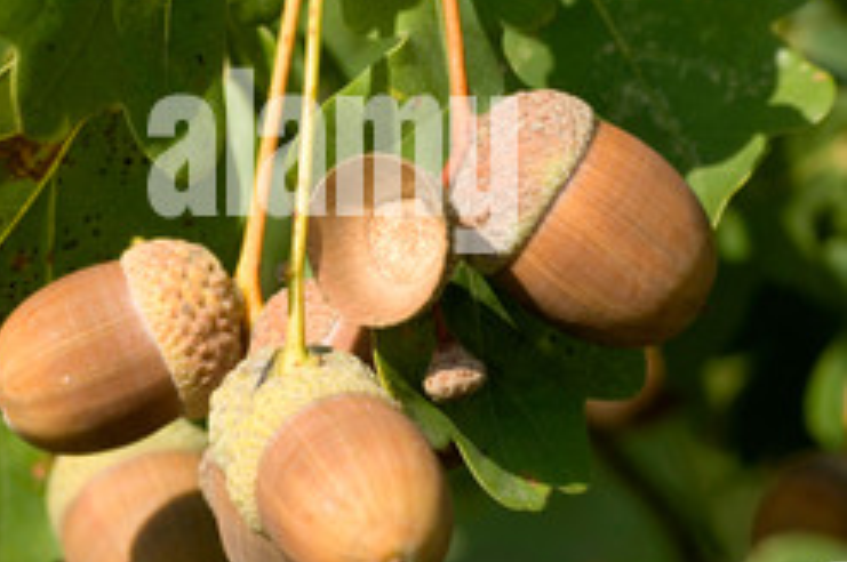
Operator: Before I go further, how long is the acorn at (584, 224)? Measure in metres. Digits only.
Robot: 0.027
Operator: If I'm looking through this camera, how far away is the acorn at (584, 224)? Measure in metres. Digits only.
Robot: 0.319
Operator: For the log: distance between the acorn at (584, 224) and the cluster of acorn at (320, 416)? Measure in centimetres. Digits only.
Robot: 3.4
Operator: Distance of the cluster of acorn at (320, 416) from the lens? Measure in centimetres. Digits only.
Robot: 30.6
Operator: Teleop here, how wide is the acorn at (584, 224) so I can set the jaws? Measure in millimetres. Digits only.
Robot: 19
